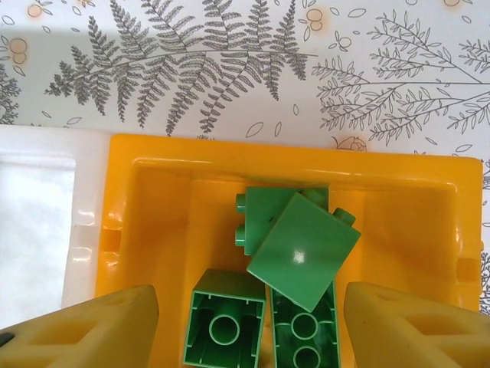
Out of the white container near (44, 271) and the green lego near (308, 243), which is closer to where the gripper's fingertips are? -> green lego
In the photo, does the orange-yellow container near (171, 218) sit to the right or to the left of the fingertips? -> left
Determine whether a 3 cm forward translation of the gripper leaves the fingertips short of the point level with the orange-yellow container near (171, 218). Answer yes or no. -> yes
